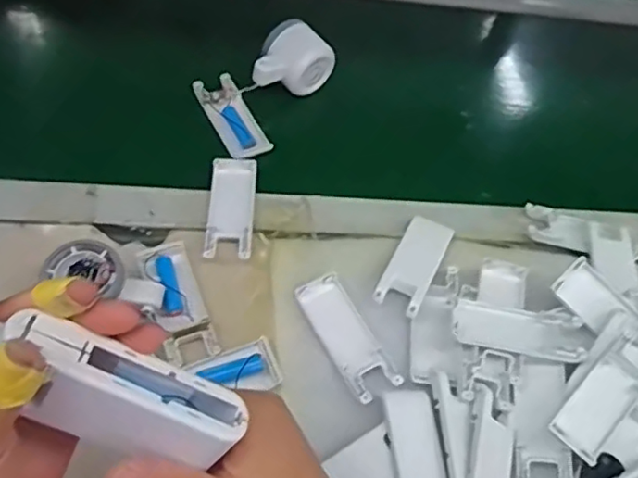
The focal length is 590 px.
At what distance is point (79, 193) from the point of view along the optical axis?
0.521 m

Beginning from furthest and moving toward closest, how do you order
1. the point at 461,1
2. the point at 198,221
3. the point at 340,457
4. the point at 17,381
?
the point at 461,1, the point at 198,221, the point at 340,457, the point at 17,381

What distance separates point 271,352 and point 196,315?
0.215ft

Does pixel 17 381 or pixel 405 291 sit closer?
pixel 17 381

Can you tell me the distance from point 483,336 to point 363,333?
0.095 metres

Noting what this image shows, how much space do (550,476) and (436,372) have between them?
10.8 cm

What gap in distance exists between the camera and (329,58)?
59.4cm

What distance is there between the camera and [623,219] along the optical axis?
1.857 ft

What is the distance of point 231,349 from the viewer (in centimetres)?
45.3

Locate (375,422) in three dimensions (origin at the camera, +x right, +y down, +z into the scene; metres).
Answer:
(0.042, 0.136, 0.435)

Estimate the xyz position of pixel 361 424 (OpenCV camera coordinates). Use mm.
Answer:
(31, 137, 434)

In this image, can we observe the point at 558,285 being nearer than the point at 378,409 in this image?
No

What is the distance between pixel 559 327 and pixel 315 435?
8.34 inches

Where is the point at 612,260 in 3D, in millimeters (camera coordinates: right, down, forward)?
(265, 20, 533)

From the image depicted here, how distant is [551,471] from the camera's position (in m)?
0.432

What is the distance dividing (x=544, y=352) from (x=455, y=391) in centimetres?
7.8

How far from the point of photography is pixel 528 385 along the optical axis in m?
0.461

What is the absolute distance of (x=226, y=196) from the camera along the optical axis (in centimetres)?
52.6

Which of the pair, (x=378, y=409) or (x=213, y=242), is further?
(x=213, y=242)

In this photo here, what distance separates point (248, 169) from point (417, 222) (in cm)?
16.1

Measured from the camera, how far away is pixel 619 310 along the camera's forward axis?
0.482m

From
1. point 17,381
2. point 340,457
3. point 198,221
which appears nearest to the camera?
point 17,381

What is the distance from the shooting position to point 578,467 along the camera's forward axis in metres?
0.431
